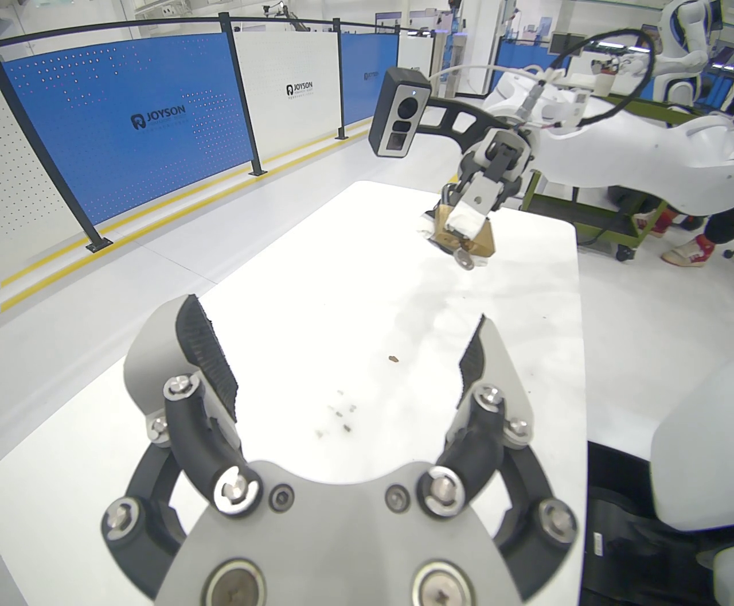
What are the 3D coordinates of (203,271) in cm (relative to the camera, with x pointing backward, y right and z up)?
(-154.4, -81.7, 19.5)

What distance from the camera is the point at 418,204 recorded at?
722mm

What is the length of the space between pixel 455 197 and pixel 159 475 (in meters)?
0.233

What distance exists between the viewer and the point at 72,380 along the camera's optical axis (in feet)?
3.479

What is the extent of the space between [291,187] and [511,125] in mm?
2384

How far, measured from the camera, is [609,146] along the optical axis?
0.291 metres

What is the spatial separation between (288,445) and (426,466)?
28.0 centimetres

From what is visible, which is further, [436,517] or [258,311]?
[258,311]

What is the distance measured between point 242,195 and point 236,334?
2.173 metres

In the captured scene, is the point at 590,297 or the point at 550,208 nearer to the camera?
the point at 590,297

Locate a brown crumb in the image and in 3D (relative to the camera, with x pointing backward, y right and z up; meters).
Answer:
(393, 359), at (-0.384, 0.065, -0.075)

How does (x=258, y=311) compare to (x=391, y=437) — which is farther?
(x=258, y=311)

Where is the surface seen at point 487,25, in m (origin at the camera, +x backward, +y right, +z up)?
(-3.947, 2.209, 4.412)

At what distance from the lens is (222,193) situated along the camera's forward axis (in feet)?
7.456

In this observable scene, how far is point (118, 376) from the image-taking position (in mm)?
370

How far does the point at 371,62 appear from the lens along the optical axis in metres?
3.266

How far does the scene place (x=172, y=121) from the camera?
1807mm

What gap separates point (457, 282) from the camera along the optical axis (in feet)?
1.642
